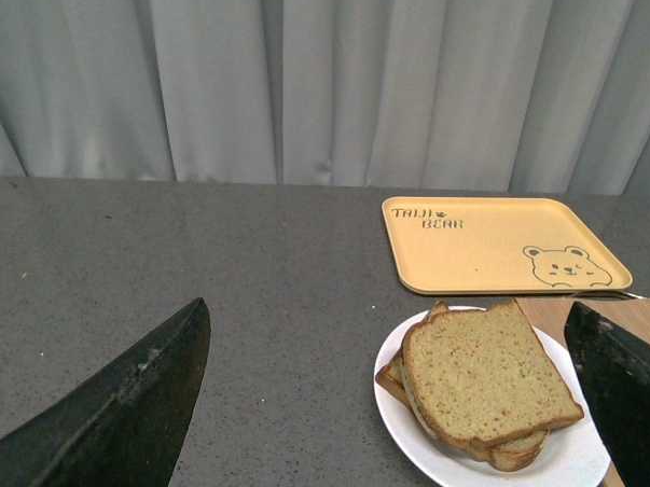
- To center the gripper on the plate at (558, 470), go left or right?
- Compared with the jaws, the plate at (558, 470) is off to the right.
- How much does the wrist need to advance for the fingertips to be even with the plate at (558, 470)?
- Looking down the gripper's axis, the fingertips are behind the plate at (558, 470) by 115 mm.
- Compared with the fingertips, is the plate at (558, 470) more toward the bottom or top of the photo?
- The plate at (558, 470) is nearer the bottom of the photo than the fingertips.
